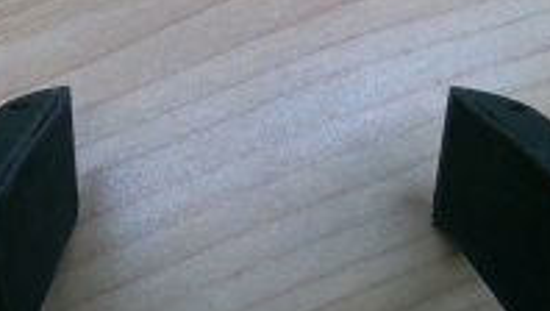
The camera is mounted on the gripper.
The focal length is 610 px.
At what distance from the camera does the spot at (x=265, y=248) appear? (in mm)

107 mm.

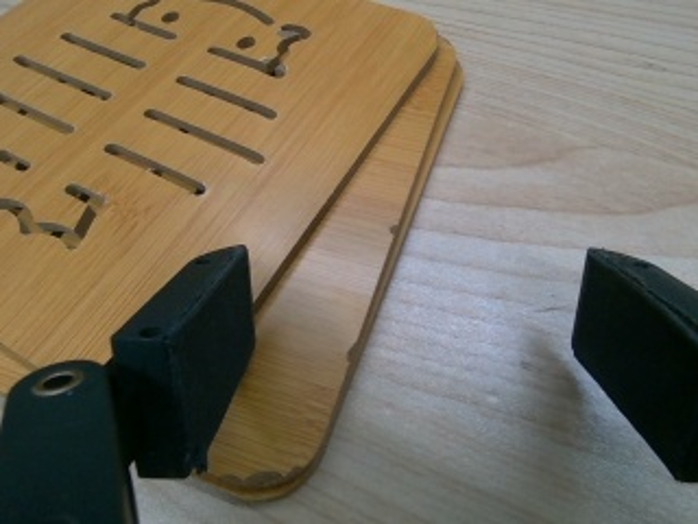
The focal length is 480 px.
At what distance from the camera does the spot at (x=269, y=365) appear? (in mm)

106 mm.

